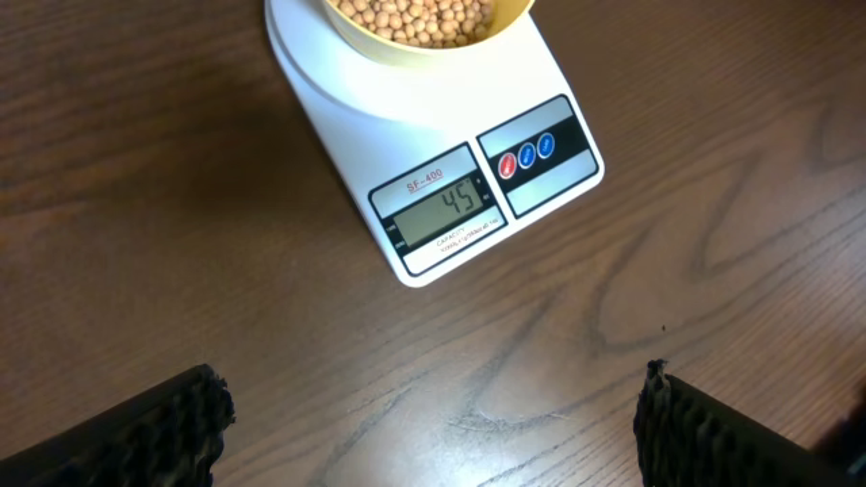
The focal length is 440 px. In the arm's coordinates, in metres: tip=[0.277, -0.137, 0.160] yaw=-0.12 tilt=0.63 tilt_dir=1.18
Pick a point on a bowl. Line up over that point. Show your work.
Bowl: pixel (398, 54)
Going straight down, the gripper lands at: (379, 339)
Error right in the picture ~ 0.000 m
Error up in the picture ~ 0.135 m
Picture right, in the arm's axes = (cos(yaw), sin(yaw)) = (cos(-0.12), sin(-0.12)) = (0.993, -0.120)
Picture up, in the arm's axes = (-sin(yaw), cos(yaw)) = (0.120, 0.993)
Move = error right * picture right + error up * picture up = 0.000 * (0.993, -0.120) + 0.135 * (0.120, 0.993) = (0.016, 0.134) m
Goal = tip + move = (0.277, -0.137) + (0.016, 0.134) = (0.293, -0.003) m
Length of the move = sqrt(0.016**2 + 0.134**2) = 0.135 m
Lined up before moving (within 0.02 m)? 0.135 >= 0.02, so no
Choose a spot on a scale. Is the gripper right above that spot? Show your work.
Scale: pixel (462, 148)
Going straight down, the gripper lands at: (379, 339)
Error right in the picture ~ 0.043 m
Error up in the picture ~ 0.112 m
Picture right, in the arm's axes = (cos(yaw), sin(yaw)) = (cos(-0.12), sin(-0.12)) = (0.993, -0.120)
Picture up, in the arm's axes = (-sin(yaw), cos(yaw)) = (0.120, 0.993)
Move = error right * picture right + error up * picture up = 0.043 * (0.993, -0.120) + 0.112 * (0.120, 0.993) = (0.056, 0.106) m
Goal = tip + move = (0.277, -0.137) + (0.056, 0.106) = (0.333, -0.031) m
Length of the move = sqrt(0.056**2 + 0.106**2) = 0.120 m
Lined up (within 0.02 m)? 0.120 >= 0.02, so no
